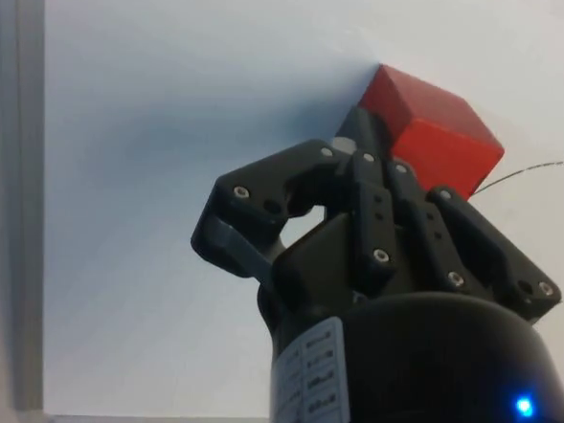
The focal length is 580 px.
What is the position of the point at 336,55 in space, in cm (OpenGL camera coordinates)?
(2.5, 7.2, -26.9)

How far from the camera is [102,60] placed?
0.849ft

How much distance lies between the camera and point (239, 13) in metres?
0.252

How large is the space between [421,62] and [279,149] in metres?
0.081

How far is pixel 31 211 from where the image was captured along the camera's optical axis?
306 millimetres

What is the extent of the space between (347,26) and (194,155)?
97 mm

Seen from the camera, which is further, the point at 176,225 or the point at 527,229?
the point at 527,229

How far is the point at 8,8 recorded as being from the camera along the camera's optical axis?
241mm

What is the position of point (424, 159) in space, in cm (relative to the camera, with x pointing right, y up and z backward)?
(6.0, 2.2, -24.6)

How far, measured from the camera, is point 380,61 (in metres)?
0.274

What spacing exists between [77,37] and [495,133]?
8.21 inches

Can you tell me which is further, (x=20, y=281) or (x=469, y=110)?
(x=20, y=281)

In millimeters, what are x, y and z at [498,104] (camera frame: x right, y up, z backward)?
(109, 54, -295)

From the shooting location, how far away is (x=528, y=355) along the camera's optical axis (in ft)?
0.366

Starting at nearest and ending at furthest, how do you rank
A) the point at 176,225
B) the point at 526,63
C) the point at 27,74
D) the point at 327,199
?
the point at 327,199 → the point at 27,74 → the point at 526,63 → the point at 176,225

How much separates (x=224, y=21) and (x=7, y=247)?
0.174 m

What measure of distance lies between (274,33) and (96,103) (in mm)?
88

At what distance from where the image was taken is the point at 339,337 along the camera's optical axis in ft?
0.364

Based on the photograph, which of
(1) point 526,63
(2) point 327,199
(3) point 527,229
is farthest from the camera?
(3) point 527,229

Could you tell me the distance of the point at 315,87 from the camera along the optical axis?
0.912ft

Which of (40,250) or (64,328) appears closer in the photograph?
(40,250)

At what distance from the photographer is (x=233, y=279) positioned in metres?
0.353

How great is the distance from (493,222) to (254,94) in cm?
16.7
